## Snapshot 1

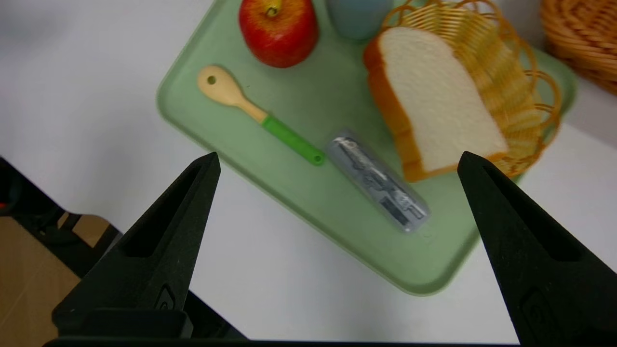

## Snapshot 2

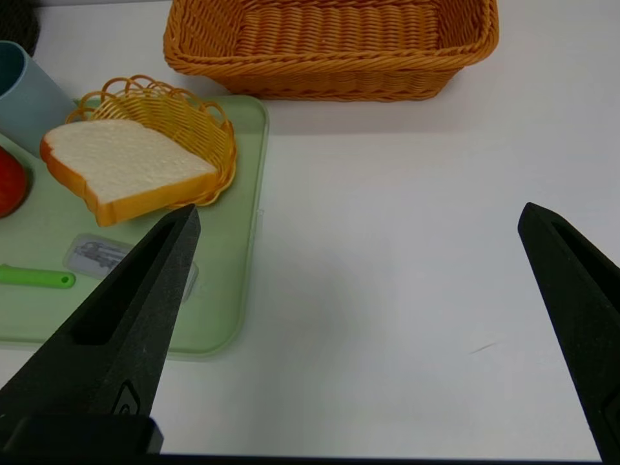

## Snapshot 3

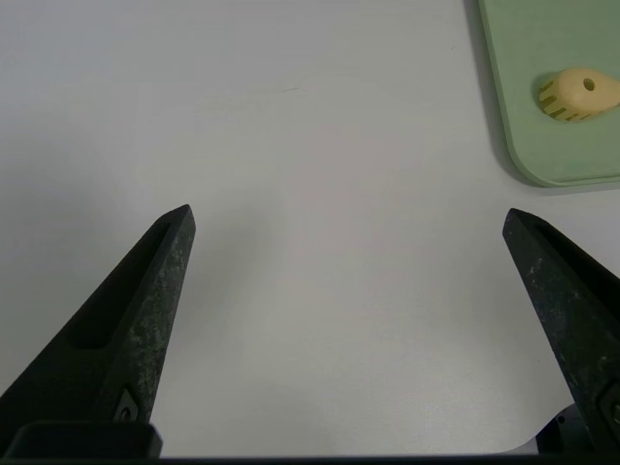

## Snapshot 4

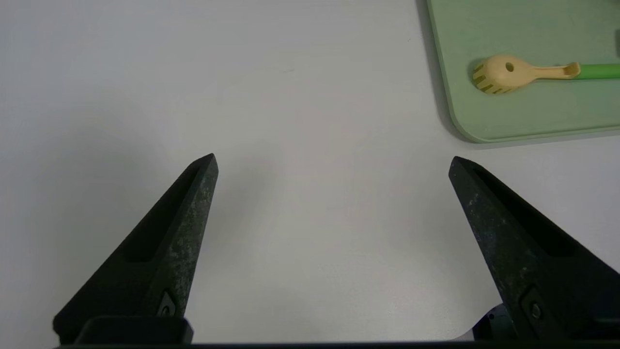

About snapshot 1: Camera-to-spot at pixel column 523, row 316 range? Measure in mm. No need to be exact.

Approximately 79 millimeters.

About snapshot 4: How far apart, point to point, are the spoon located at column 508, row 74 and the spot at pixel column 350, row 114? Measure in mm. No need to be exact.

Around 152 millimeters, point to point.

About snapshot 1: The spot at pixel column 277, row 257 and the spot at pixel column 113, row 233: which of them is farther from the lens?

The spot at pixel column 113, row 233 is deeper.

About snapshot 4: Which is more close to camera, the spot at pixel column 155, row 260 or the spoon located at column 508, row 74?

Going with the spot at pixel column 155, row 260.

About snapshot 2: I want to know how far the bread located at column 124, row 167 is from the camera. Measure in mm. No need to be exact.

Close to 336 millimeters.

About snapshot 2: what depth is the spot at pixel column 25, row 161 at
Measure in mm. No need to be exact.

It's about 453 millimeters away.

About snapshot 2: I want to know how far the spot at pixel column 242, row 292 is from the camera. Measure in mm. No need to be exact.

Roughly 368 millimeters from the viewpoint.

